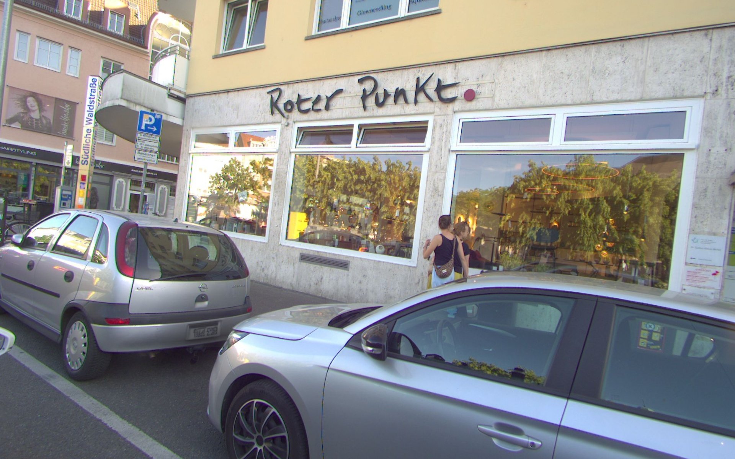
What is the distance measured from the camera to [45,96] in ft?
70.6

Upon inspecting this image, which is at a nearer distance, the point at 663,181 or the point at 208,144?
the point at 663,181

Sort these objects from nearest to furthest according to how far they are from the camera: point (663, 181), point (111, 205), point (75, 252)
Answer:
point (75, 252) → point (663, 181) → point (111, 205)

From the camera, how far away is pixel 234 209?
9.55m

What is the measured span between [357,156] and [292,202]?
1.84 meters

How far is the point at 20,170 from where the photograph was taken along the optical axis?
2548 centimetres

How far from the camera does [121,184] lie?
24.0m

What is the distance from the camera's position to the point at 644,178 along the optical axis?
411 inches

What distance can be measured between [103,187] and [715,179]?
28.6 meters

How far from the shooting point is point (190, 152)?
9.96 meters

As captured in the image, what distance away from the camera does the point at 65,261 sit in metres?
3.47

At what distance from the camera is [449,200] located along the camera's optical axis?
641 cm

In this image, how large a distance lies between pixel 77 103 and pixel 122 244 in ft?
84.3

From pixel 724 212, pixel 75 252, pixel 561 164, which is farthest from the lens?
pixel 561 164

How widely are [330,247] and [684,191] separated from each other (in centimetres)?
590

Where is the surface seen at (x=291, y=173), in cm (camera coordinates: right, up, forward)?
(-170, 140, 823)

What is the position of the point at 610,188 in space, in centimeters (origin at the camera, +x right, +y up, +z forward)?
(784, 161, 1227)

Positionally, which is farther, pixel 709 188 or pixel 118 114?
pixel 118 114

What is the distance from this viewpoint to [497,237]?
11184mm

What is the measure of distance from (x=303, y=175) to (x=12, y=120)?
2226 cm

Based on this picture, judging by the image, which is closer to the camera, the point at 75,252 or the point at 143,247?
the point at 143,247

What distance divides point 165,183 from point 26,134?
286 inches

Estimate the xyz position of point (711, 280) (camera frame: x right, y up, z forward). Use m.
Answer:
(4.21, -0.48, 4.65)
